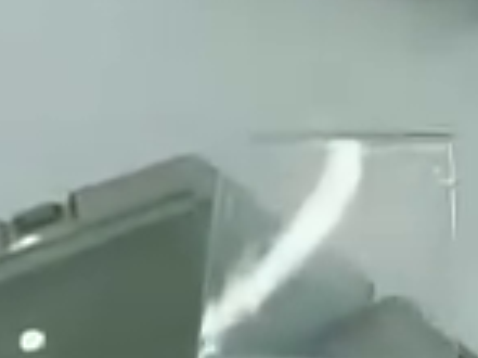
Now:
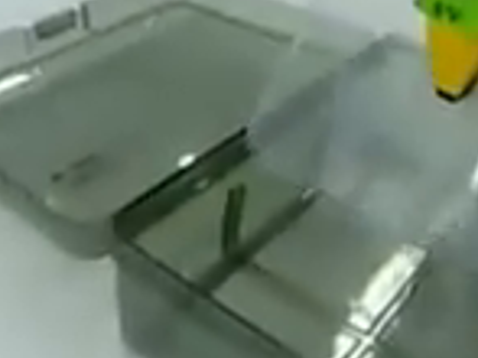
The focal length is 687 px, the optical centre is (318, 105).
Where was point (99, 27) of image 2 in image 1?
[88, 220]
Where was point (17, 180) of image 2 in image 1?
out of view
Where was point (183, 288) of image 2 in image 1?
out of view
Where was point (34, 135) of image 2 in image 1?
out of view
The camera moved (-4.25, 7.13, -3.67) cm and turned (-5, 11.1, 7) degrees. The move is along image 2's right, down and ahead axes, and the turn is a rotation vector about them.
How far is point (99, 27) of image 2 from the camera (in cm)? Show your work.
Match in image 1: (88, 220)
Lens distortion: too large to triangulate
Depth ≈ 28.0 cm
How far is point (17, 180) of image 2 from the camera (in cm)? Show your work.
Match in image 1: out of view, so can't triangulate
Depth ≈ 18.6 cm
